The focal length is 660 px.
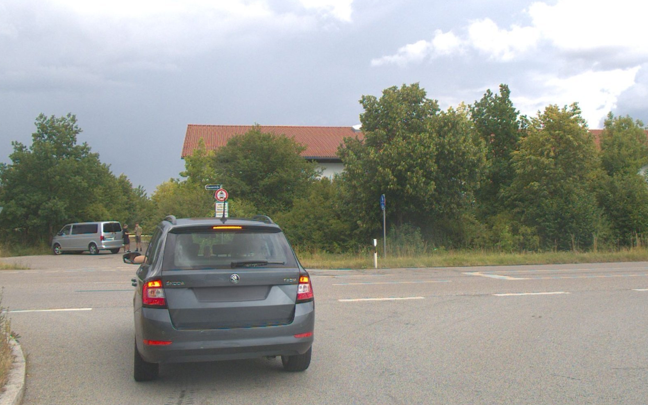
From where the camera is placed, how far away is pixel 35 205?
144 feet

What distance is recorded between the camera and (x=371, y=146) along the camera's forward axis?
1321 inches

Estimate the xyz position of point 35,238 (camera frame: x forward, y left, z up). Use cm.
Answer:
(4612, 1993, -239)

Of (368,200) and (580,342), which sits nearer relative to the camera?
(580,342)

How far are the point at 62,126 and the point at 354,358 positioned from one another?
44.5m

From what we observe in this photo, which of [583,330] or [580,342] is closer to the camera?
[580,342]

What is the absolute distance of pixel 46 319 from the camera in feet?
33.4

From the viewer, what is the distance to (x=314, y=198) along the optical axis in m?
36.6

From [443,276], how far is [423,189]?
529 inches

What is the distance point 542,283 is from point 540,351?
807 cm

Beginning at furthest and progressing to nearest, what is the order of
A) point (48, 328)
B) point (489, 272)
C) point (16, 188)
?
point (16, 188) > point (489, 272) > point (48, 328)

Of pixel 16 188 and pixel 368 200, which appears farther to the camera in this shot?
pixel 16 188

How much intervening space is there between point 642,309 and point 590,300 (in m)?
1.22

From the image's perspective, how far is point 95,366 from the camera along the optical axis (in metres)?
6.79

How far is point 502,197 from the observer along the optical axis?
39.0 meters

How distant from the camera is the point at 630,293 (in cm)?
1229

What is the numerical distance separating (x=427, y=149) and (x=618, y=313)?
21438mm

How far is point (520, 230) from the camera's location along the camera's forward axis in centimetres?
3292

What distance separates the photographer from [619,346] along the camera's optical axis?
742 centimetres

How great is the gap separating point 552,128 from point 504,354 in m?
30.0

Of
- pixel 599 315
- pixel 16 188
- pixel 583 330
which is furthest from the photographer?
pixel 16 188

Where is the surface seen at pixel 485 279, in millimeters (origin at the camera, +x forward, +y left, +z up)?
(16570, -4078, -1844)

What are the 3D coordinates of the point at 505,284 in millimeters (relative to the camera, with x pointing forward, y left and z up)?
(14901, -4113, -1763)
